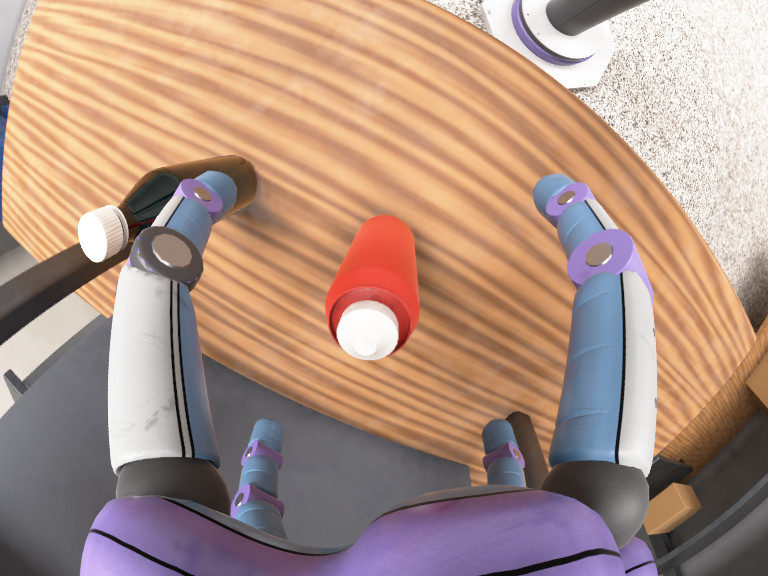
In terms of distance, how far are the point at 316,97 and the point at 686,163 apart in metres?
1.625

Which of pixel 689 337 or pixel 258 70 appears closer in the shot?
pixel 258 70

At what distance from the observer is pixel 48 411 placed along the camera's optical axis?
0.700 feet

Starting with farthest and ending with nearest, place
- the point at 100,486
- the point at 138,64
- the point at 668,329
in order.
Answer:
the point at 668,329 → the point at 138,64 → the point at 100,486

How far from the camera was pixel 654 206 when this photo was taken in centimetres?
29.8

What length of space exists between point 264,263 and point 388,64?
255 millimetres

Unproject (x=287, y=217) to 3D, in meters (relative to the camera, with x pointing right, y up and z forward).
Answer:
(-0.104, 0.076, 0.339)

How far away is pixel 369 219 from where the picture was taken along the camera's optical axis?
31.8cm

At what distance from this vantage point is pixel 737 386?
39.93 inches

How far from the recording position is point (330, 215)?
0.335 meters

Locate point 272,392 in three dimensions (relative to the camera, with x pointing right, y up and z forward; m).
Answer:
(-0.164, -0.154, 0.447)

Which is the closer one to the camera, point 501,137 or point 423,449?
point 501,137

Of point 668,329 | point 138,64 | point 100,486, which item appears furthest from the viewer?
point 668,329

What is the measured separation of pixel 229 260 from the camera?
36.4cm

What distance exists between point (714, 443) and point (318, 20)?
9.427ft

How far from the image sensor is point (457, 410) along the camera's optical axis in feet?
1.458

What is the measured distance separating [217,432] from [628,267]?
1.407 feet

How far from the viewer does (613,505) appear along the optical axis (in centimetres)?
3.6

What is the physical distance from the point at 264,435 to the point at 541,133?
0.358m

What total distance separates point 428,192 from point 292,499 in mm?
379

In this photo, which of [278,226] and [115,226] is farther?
[278,226]

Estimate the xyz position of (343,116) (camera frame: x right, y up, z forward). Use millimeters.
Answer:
(-40, 169, 291)

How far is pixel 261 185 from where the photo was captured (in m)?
0.324
